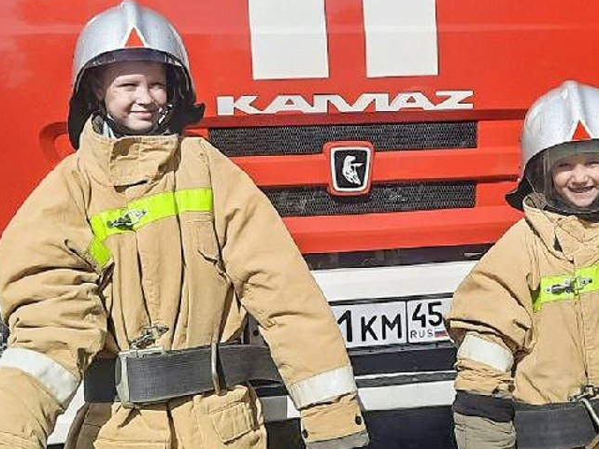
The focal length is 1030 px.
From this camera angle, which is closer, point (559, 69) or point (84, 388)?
point (84, 388)

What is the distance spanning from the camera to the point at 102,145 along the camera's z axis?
2.46 m

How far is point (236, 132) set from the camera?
3.00 m

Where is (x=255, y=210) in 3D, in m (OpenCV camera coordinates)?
(-0.11, -0.03, 2.53)

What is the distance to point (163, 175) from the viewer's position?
2.49 m

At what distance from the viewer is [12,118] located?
2.86 meters

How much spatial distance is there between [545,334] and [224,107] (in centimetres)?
111

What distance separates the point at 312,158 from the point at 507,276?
82cm

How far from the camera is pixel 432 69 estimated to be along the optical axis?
3060 millimetres

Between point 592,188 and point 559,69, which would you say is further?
point 559,69

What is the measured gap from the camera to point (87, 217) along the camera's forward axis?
246cm

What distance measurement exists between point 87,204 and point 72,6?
69 cm

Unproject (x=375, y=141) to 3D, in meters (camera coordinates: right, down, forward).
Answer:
(0.23, -0.25, 3.09)

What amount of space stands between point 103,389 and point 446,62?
4.54 ft

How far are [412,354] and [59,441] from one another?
106cm

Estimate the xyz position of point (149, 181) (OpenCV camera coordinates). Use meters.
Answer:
(-0.36, -0.10, 2.47)

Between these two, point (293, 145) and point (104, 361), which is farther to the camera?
point (293, 145)

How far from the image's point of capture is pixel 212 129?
2.99m

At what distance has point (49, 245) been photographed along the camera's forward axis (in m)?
2.39

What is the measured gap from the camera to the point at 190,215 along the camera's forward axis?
8.16 feet

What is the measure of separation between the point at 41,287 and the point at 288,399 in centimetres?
94
